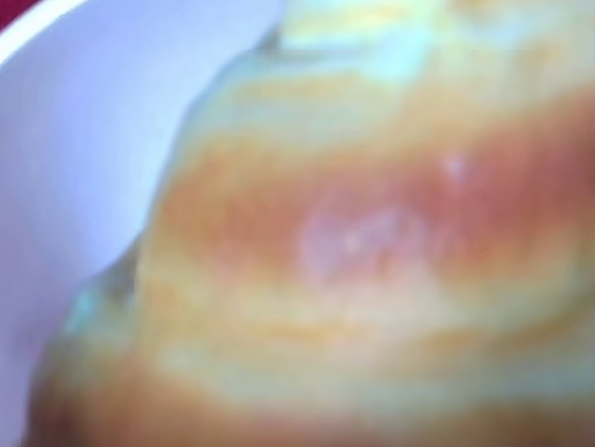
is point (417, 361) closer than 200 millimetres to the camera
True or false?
True.
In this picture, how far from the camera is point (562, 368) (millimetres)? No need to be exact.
76 millimetres.
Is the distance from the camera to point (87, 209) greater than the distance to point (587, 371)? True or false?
True.
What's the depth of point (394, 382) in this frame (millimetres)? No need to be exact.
74 millimetres.
